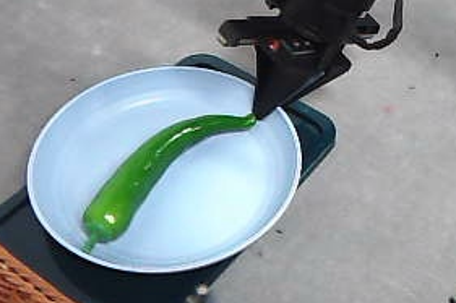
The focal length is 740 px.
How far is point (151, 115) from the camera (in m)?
0.611
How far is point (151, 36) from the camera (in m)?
0.682
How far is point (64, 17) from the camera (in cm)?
68.9
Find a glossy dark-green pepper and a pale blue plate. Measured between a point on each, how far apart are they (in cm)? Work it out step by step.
Glossy dark-green pepper: pixel (117, 201), depth ≈ 53.0 cm
Pale blue plate: pixel (229, 188), depth ≈ 57.2 cm
Gap across the image ≈ 7.5 cm
Depth gap = 57.2 − 53.0 = 4.2 cm
Straight-line distance = √(gap across the image² + depth gap²) = √(7.5² + 4.2²) = 8.6 cm
